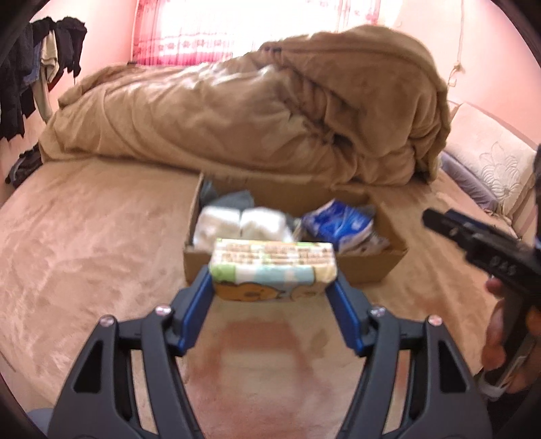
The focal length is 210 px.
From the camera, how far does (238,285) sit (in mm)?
97

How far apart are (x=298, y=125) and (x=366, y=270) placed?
0.285 meters

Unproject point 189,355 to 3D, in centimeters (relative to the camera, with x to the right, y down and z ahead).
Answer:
(-7.3, 12.6, 15.1)

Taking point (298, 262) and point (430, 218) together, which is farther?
point (430, 218)

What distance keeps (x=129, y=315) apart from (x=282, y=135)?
14.06 inches

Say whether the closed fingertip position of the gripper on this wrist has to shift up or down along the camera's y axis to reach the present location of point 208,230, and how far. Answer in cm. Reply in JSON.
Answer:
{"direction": "up", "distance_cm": 2.5}

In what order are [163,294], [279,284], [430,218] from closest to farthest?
1. [279,284]
2. [430,218]
3. [163,294]

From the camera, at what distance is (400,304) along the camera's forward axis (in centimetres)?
22.2

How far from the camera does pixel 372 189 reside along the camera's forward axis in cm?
46.2

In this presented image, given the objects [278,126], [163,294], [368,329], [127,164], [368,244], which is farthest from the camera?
[127,164]

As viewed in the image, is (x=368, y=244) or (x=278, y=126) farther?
(x=278, y=126)

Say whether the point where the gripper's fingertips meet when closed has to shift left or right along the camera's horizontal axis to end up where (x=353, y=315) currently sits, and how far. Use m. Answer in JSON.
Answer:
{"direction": "right", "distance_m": 0.034}

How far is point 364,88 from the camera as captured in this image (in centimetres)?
26.7

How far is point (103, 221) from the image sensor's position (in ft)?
0.811

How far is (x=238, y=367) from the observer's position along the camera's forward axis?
15.2 cm

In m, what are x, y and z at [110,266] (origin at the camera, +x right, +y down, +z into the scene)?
(-0.194, 0.059, 0.194)

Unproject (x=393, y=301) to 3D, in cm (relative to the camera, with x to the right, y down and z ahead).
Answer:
(16.6, 11.1, 22.6)

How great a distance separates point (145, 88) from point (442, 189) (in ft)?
3.347

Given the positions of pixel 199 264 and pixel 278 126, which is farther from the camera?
pixel 278 126

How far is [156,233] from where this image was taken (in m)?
0.250

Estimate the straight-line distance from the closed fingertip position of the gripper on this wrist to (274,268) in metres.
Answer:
0.036

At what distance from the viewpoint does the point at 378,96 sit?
267mm

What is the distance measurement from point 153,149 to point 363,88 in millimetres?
406

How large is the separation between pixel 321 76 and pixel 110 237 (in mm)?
435

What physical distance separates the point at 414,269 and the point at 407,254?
1.33 inches

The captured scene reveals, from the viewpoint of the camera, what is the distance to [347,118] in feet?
1.173

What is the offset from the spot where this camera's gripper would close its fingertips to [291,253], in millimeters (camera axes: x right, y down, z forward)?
(12, -17, -28)
